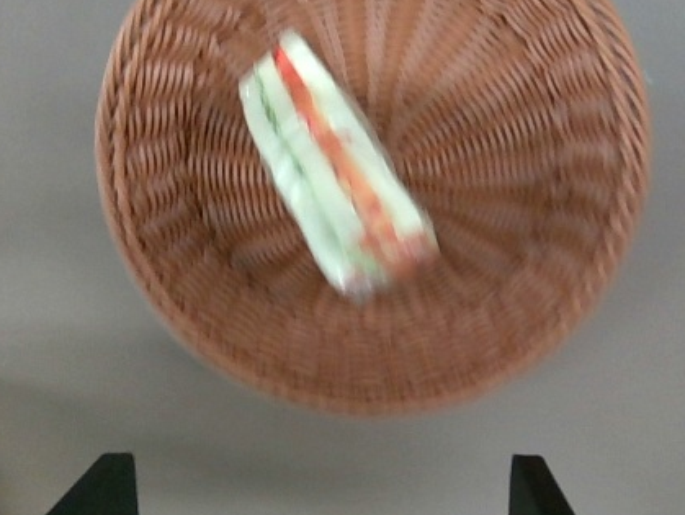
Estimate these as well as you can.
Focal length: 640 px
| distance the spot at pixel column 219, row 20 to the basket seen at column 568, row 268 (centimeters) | 23.9 |
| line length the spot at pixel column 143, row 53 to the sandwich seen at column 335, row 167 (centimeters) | 11.8 |
